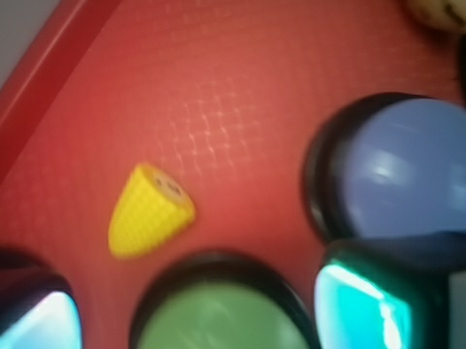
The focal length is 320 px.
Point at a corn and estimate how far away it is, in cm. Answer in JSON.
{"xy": [149, 211], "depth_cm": 13.7}
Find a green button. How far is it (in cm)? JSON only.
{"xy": [225, 347], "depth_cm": 12.5}
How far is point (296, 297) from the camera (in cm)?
15.2
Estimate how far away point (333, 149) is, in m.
0.137
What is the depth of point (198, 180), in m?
0.158
